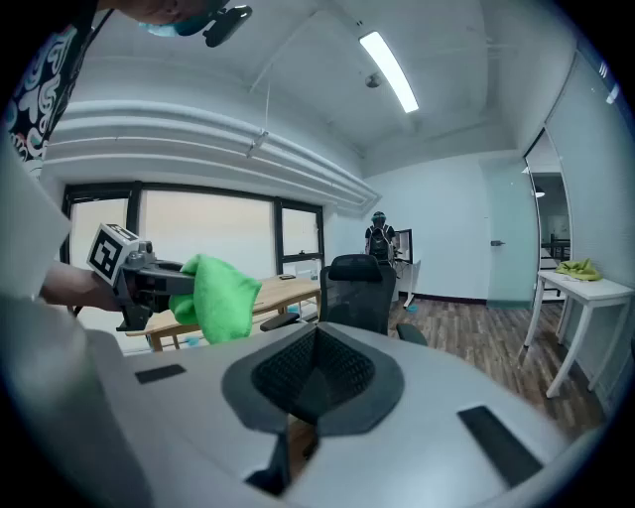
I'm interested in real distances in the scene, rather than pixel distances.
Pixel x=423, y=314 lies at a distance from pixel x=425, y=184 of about 230 centimeters.
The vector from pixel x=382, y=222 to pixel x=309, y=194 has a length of 115 centimeters.
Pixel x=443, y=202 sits 213 centimeters from the camera.
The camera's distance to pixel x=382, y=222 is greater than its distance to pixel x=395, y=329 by 31 centimeters.
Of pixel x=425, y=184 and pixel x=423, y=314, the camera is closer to pixel x=423, y=314.
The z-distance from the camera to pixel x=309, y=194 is 218 centimeters.
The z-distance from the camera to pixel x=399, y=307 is 234 centimeters.
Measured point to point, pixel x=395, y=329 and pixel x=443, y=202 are 227 centimeters apart.
